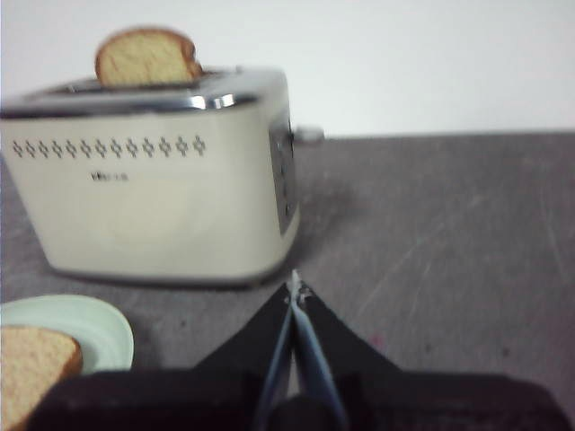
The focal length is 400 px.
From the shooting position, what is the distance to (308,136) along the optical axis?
0.38 metres

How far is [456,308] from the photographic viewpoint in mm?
332

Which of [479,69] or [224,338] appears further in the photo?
[479,69]

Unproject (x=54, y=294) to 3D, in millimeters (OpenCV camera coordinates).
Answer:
(-234, 78, 397)

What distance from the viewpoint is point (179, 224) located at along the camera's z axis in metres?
0.34

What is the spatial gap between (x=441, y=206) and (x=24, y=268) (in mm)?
478

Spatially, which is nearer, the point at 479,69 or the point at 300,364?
the point at 300,364

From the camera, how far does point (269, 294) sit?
0.37m

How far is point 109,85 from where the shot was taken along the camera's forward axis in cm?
38.2

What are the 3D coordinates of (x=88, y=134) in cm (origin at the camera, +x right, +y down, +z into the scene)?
(-15.7, -6.1, 31.0)

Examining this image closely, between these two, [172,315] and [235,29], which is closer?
[172,315]

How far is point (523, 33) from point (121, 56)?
0.61 metres

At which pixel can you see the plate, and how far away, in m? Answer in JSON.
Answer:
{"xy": [93, 328], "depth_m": 0.328}

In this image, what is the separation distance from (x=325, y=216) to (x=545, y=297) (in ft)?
0.79

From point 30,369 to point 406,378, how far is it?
0.31 m

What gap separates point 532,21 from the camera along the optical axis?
0.64m

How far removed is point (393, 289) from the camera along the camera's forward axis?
361mm

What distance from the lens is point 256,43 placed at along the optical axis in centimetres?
72.6

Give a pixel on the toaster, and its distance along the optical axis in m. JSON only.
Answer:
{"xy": [152, 189], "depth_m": 0.324}
